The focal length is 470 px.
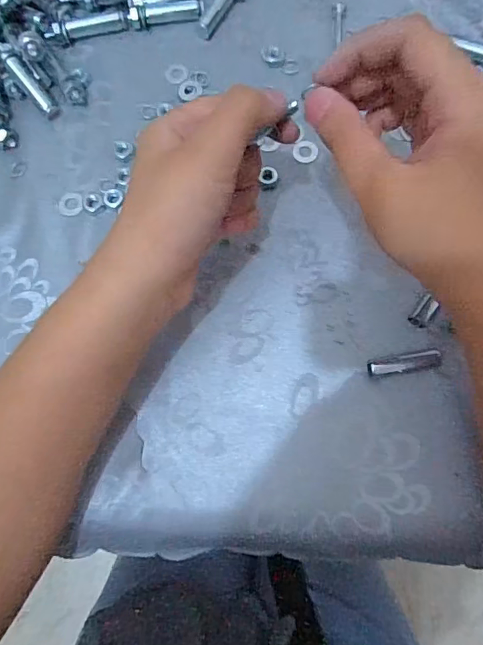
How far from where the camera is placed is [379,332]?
276 millimetres

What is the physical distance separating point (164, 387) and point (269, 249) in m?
0.105

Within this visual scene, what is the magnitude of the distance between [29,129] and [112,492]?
0.802 ft

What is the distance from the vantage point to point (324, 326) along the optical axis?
0.278m

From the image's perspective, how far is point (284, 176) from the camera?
0.305m

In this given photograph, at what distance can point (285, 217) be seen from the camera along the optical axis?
0.977 ft

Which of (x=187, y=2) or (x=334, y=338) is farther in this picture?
(x=187, y=2)

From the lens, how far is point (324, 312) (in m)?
0.280

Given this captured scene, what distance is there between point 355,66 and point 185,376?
0.576ft

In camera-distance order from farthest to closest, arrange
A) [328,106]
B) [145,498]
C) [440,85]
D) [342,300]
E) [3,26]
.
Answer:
[3,26], [342,300], [145,498], [328,106], [440,85]

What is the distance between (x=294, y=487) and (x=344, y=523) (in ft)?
0.104

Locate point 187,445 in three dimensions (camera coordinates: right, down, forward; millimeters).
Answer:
(-30, 68, 262)

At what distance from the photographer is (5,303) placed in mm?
285

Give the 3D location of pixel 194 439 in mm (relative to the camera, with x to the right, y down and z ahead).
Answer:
(-26, 66, 262)

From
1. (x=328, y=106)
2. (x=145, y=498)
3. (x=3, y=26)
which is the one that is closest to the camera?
(x=328, y=106)

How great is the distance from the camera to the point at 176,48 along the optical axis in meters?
0.333

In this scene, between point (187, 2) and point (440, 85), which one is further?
point (187, 2)

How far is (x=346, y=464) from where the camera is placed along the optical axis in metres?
0.257

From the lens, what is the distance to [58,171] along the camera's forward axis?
309 millimetres

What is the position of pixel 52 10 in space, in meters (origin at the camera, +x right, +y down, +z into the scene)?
(-0.136, -0.225, 0.338)

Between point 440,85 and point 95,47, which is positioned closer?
point 440,85

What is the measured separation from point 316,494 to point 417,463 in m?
0.058

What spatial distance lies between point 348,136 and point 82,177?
0.611 ft
